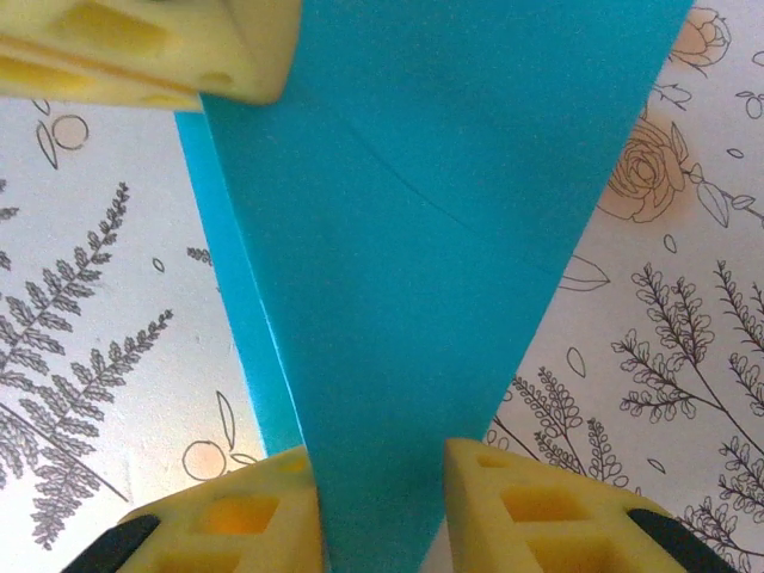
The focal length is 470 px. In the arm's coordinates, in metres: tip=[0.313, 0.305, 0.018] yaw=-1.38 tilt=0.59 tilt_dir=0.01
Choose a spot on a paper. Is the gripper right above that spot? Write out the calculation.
Paper: pixel (442, 239)
Spot straight below the gripper: (391, 463)
Offset right in the image ≈ 0.011 m
Offset up in the image ≈ 0.045 m
Image right, in the arm's axes = (cos(yaw), sin(yaw)) = (cos(-1.38), sin(-1.38)) = (0.190, -0.982)
Image up, in the arm's axes = (-sin(yaw), cos(yaw)) = (0.982, 0.190)
Move = offset right * image right + offset up * image up = 0.011 * (0.190, -0.982) + 0.045 * (0.982, 0.190) = (0.046, -0.002) m
Goal = tip + move = (0.313, 0.305) + (0.046, -0.002) = (0.359, 0.303) m
Length of the move = sqrt(0.046^2 + (-0.002)^2) = 0.046 m
Lined up (within 0.02 m)? 0.046 >= 0.02, so no
